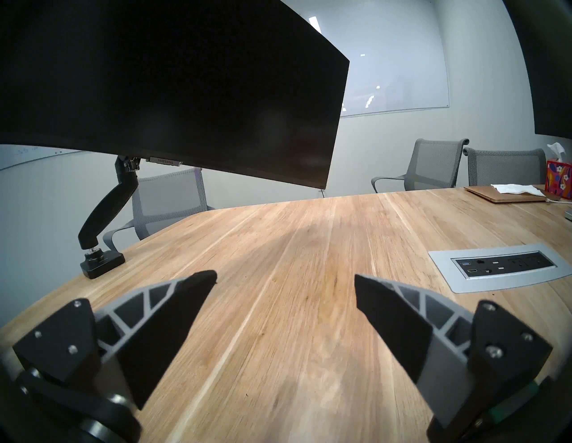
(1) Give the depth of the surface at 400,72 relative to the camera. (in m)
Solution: 1.98 meters
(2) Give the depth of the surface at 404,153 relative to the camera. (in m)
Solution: 2.22 meters
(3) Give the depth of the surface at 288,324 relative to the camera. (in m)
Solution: 0.26 meters
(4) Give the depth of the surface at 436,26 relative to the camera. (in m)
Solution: 1.70 meters
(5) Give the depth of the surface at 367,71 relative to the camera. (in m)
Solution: 2.07 meters
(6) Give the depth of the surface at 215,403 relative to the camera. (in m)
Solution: 0.17 meters
